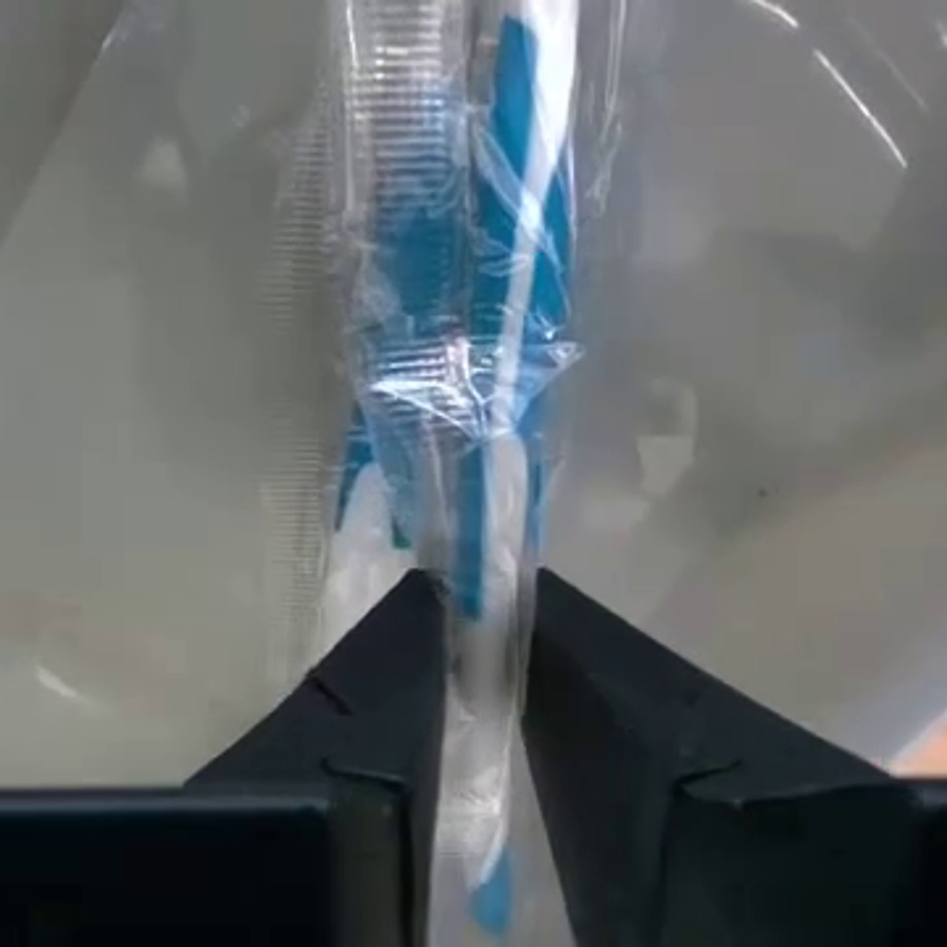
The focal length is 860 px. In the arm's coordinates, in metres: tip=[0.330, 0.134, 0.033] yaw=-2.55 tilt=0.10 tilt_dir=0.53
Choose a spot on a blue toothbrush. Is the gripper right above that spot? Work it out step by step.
Blue toothbrush: at (495, 314)
Where the gripper would land: (497, 610)
Gap right in the picture ≈ -0.002 m
Gap up in the picture ≈ 0.039 m
Picture right, in the arm's axes = (cos(yaw), sin(yaw)) = (cos(-2.55), sin(-2.55)) = (-0.830, -0.558)
Picture up, in the arm's axes = (-sin(yaw), cos(yaw)) = (0.558, -0.830)
Move = gap right × picture right + gap up × picture up = -0.002 × (-0.830, -0.558) + 0.039 × (0.558, -0.830) = (0.023, -0.031) m
Goal = tip + move = (0.330, 0.134) + (0.023, -0.031) = (0.353, 0.103) m
Length of the move = √(0.023² + (-0.031)²) = 0.039 m
Lined up (within 0.02 m)? 0.039 ≥ 0.02, so no
